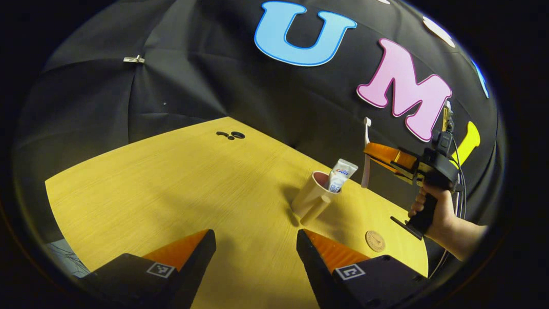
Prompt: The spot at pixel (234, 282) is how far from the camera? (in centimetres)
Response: 15.8

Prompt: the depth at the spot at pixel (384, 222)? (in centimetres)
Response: 42.8

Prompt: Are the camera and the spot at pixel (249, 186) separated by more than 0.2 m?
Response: yes

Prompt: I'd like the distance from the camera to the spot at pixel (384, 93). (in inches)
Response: 16.2

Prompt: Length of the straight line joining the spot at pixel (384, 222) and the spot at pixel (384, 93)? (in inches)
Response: 19.2

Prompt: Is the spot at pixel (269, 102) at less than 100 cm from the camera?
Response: yes

